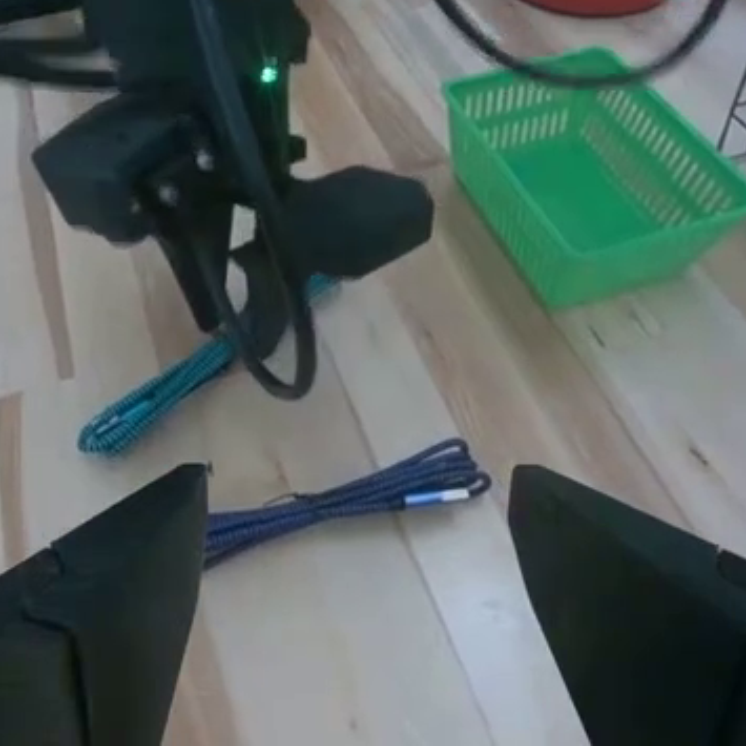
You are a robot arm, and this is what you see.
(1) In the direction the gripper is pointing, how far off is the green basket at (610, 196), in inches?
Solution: 13.2
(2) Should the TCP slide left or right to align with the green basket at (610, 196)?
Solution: right
